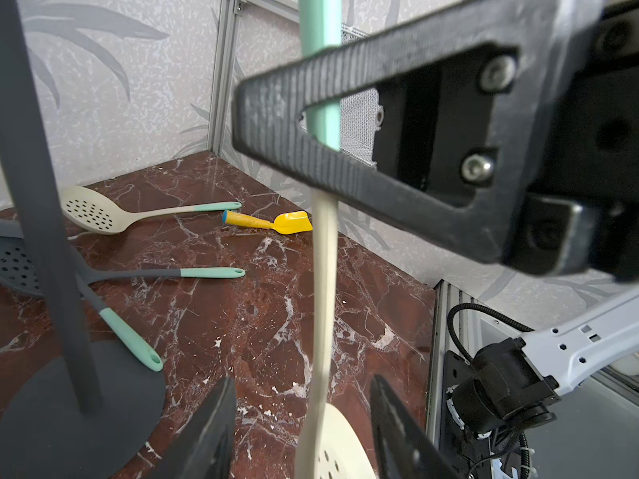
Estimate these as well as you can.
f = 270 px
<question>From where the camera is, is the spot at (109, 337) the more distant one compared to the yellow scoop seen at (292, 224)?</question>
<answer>No</answer>
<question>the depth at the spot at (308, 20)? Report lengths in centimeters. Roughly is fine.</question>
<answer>7 centimeters</answer>
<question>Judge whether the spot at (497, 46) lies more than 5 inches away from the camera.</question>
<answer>No</answer>
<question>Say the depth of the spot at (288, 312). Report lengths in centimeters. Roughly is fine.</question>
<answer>46 centimeters</answer>
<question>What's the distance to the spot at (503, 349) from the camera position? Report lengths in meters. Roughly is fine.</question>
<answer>0.37 meters</answer>
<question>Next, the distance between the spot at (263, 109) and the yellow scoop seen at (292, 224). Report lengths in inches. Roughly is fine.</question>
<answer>22 inches</answer>
